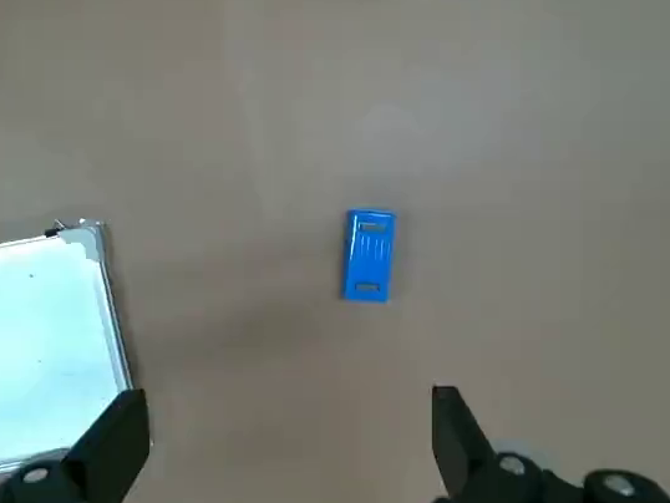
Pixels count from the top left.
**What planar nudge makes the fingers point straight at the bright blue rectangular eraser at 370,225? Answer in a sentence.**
0.065 m to the right and 0.002 m up should do it.

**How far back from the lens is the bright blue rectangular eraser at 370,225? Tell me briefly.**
Close to 0.561 m.

